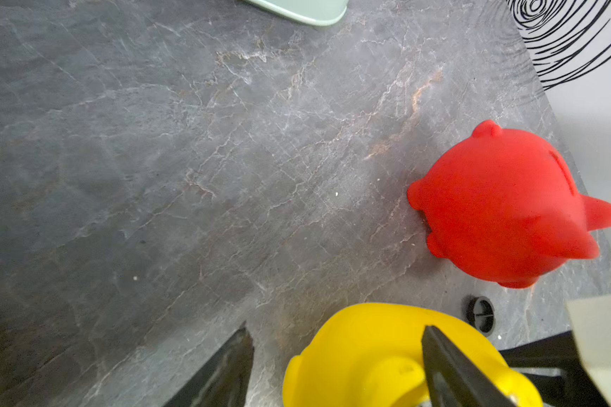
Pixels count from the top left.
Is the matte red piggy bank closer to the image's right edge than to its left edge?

Yes

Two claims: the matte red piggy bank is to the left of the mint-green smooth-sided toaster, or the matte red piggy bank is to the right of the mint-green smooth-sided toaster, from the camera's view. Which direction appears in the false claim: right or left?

Left

